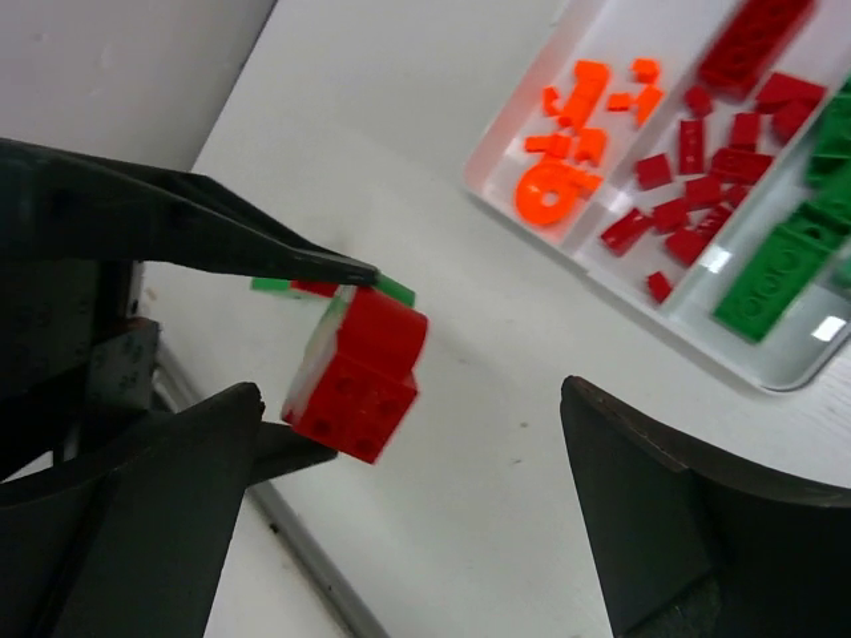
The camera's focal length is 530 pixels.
Turn this picture through a half turn: is the green brick near (790, 258) then on the right or left of it?
Answer:
Left.
Would the part of the white tray near (613, 32) be in the half of this photo touching the neighbouring image if the neighbour went on the left?
Answer:
No.
